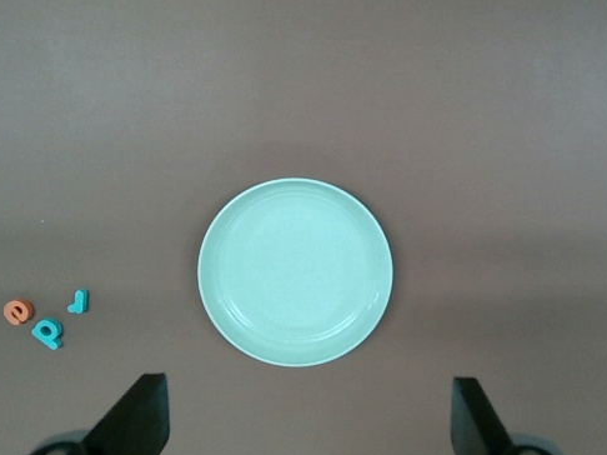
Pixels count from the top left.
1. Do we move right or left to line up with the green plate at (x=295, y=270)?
left
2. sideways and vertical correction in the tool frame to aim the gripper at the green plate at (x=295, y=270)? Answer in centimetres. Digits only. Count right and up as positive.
(-4.0, -4.3)
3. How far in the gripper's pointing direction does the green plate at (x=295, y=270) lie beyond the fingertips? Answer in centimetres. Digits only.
34.8
